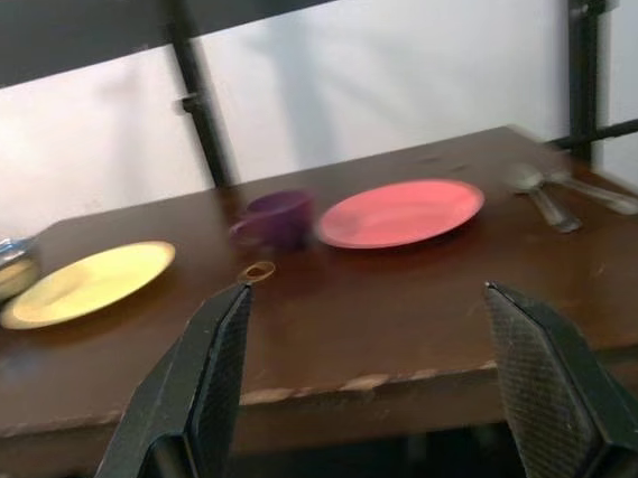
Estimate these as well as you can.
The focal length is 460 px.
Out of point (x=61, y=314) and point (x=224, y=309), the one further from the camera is point (x=61, y=314).
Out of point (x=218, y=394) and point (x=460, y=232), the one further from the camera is point (x=460, y=232).
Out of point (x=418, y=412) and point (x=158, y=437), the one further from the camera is point (x=418, y=412).
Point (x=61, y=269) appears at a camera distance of 63 cm.
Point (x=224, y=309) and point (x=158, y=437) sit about 3 cm from each other.
